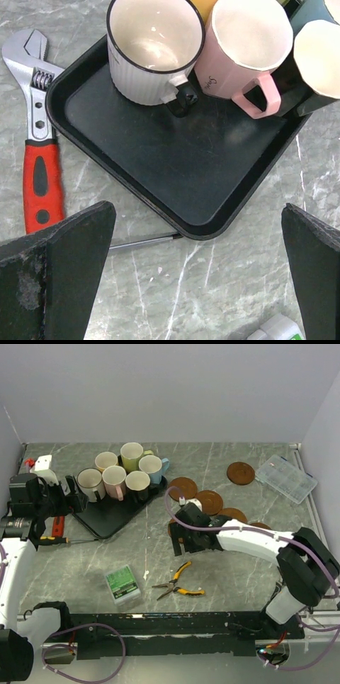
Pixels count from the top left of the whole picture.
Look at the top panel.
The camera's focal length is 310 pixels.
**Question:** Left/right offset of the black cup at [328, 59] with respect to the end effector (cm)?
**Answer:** It comes to 12.5 cm to the right.

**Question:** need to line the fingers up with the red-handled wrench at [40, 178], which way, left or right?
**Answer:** Going by the photo, left.

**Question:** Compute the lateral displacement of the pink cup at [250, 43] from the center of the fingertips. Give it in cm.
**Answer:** My estimate is 4.5 cm to the right.

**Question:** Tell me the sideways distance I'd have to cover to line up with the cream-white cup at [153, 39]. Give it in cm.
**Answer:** Best guess: 5.2 cm to the left.

